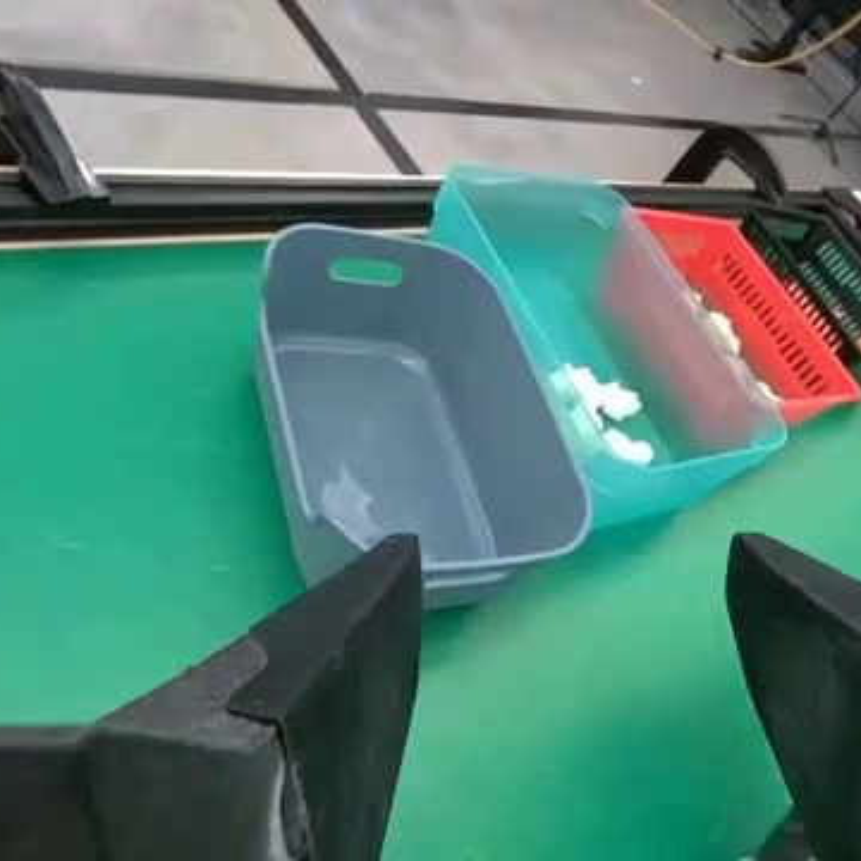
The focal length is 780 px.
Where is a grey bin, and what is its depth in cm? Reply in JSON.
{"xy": [414, 438], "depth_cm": 34.6}
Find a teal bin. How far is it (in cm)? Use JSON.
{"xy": [548, 230], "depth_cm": 45.4}
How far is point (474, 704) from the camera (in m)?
0.29
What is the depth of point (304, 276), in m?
0.32
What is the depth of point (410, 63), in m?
2.40
